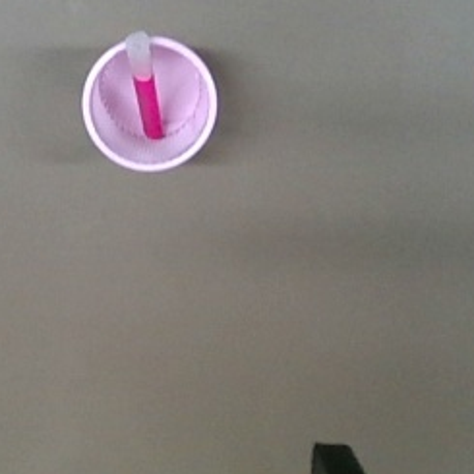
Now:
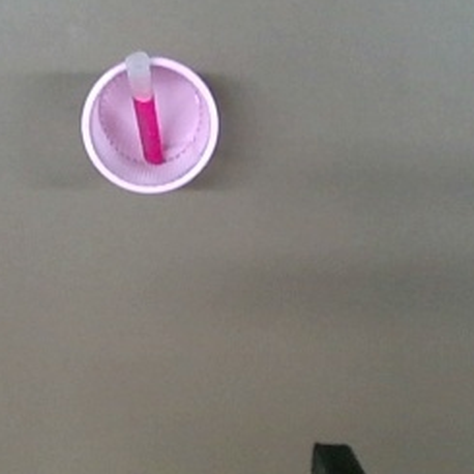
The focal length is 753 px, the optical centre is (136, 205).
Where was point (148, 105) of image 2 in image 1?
[147, 84]
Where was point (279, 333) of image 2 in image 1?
[276, 304]
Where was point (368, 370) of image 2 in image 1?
[362, 340]
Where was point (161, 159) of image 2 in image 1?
[161, 134]
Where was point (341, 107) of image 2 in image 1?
[340, 83]
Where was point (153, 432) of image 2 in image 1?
[152, 398]
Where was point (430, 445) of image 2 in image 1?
[421, 412]
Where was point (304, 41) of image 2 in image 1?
[304, 17]
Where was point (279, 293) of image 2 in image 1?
[276, 265]
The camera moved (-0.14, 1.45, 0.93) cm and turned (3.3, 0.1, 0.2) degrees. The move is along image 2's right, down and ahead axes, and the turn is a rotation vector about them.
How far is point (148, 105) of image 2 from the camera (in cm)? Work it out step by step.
In image 1: (147, 84)
Lens distortion: small
Without the rotation = (147, 84) rotated by (-3.3, -0.1, -0.2) degrees = (145, 128)
Disparity in y = 128 − 105 = 23 px
Pixels from centre = 128 − 205 = -77 px
Depth = (focal length × move down − pixels from centre × move ahead) / disparity = (753 × 1.45 − (-77) × 0.93) / 23 = (1091.85 − (-71.61)) / 23 = 1163.46 / 23 = 50.6 cm
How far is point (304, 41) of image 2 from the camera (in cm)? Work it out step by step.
In image 1: (304, 17)
Lens distortion: small
Without the rotation = (304, 17) rotated by (-3.3, -0.1, -0.2) degrees = (300, 62)
Disparity in y = 62 − 41 = 21 px
Pixels from centre = 62 − 205 = -143 px
Depth = (focal length × move down − pixels from centre × move ahead) / disparity = (753 × 1.45 − (-143) × 0.93) / 21 = (1091.85 − (-132.99)) / 21 = 1224.84 / 21 = 58.3 cm
